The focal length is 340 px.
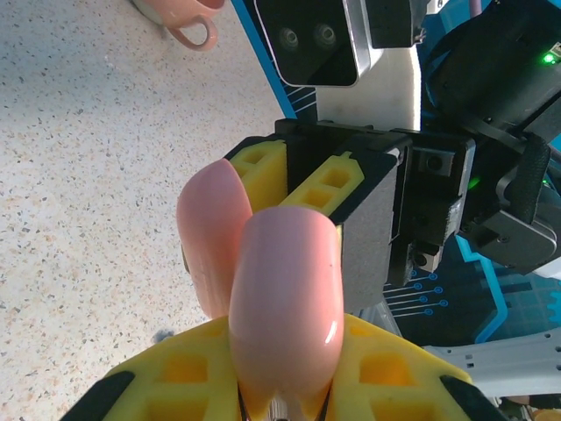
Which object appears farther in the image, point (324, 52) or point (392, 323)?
point (392, 323)

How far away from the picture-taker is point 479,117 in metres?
0.179

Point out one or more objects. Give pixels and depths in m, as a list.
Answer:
- pink case (280, 290): 0.056 m

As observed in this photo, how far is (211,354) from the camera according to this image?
65 millimetres

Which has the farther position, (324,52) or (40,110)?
(40,110)

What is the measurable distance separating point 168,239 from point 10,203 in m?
0.137

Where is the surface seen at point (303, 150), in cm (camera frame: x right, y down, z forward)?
(1.0, -2.7, 15.4)

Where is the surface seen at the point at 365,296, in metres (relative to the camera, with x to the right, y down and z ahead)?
(0.031, 0.032, 0.126)

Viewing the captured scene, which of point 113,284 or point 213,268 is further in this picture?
point 113,284

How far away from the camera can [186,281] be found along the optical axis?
353 mm

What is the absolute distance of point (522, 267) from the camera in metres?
0.217

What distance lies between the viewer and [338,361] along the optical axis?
0.062 metres

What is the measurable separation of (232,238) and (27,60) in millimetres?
310

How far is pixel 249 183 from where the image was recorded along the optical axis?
5.17 inches

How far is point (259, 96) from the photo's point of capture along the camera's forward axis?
591 mm

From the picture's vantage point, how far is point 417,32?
0.123 metres

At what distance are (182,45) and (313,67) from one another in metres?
0.383

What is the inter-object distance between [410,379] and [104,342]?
0.276 metres
